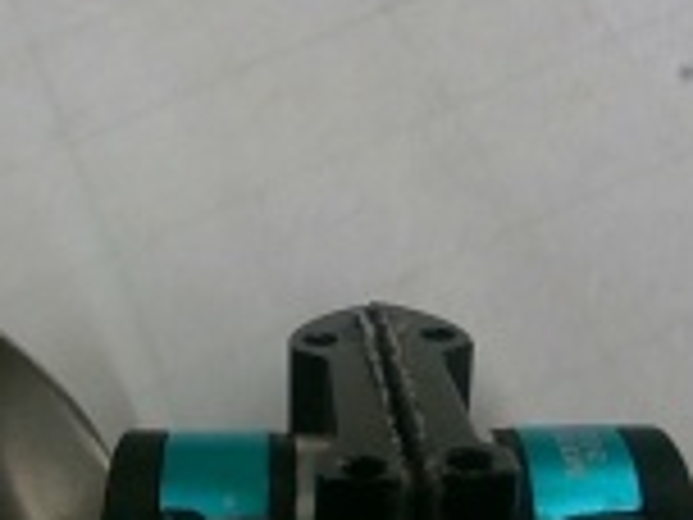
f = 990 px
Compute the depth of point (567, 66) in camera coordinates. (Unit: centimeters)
It's 13.3 centimeters away.

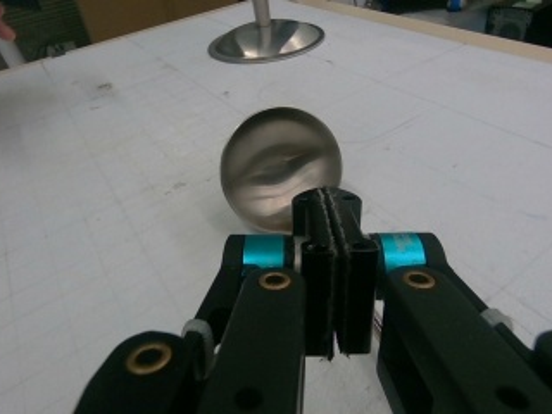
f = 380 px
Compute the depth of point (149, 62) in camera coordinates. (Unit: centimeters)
It's 46.9 centimeters away.

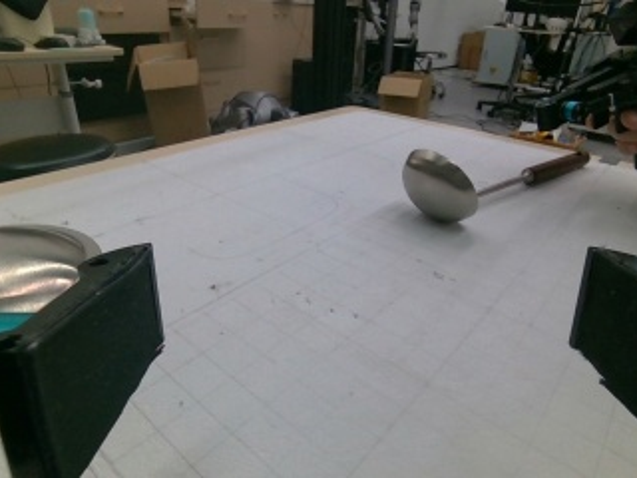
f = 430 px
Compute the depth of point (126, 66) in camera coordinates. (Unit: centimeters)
It's 230.2 centimeters away.

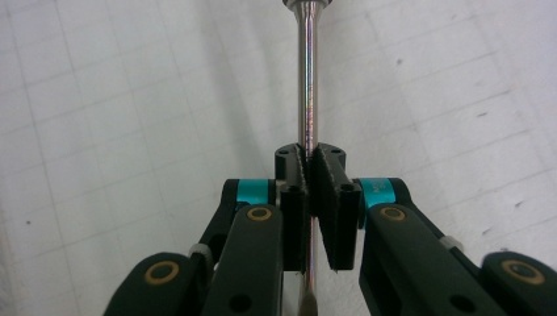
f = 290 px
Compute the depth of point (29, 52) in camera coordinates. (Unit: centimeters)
It's 13.6 centimeters away.

